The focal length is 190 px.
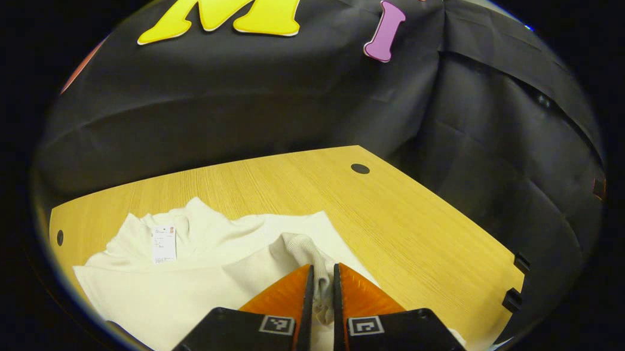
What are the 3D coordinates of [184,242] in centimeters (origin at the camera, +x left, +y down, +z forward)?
(17.9, 9.8, 20.4)

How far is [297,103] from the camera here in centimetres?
44.9

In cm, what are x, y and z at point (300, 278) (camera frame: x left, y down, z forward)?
(0.9, 7.8, 11.0)

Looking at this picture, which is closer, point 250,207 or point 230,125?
point 250,207

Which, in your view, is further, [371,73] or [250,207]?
[371,73]

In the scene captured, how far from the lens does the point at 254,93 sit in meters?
0.390

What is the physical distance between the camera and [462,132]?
1.872 ft

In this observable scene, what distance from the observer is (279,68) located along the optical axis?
37.8cm

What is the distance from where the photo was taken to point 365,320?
56 mm

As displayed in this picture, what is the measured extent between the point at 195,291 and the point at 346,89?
59.9 cm

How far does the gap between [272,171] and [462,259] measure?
453mm

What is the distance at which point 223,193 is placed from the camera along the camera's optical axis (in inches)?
12.50

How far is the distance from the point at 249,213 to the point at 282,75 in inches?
13.84

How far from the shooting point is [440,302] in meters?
0.166

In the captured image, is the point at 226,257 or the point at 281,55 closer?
the point at 226,257

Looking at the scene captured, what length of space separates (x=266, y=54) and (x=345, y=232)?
1.474 feet

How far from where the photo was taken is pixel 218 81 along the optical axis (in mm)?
324
